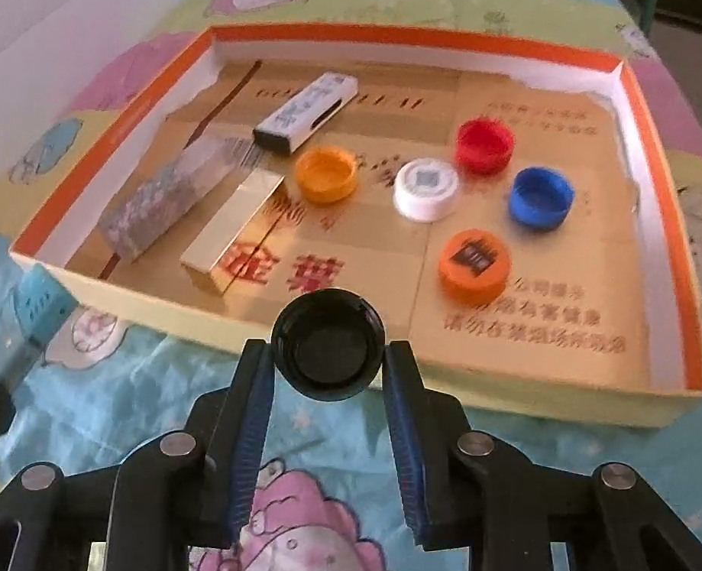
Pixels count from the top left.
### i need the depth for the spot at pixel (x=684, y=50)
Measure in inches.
Looks like 51.2 inches.

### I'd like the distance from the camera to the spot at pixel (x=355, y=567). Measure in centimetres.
Looks like 13.5 centimetres.

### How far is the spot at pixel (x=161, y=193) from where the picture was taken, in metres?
About 0.212 metres from the camera.

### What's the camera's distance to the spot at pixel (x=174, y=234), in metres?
0.222 metres.

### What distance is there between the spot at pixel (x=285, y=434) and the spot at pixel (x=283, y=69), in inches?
Looks like 9.9 inches.

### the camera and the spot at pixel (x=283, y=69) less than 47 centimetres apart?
yes

